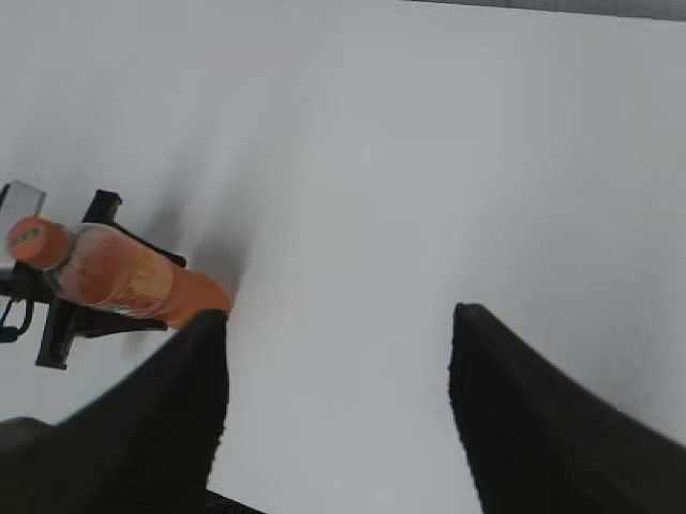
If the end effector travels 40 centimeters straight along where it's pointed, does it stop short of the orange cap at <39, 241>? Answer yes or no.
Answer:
no
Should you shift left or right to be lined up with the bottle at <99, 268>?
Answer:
left
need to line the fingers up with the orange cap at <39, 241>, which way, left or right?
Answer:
left
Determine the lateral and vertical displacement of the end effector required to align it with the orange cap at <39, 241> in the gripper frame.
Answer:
left: 18.5 centimeters, down: 6.7 centimeters
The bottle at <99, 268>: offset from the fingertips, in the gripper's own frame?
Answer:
left: 16.5 centimeters, down: 10.0 centimeters, forward: 23.3 centimeters
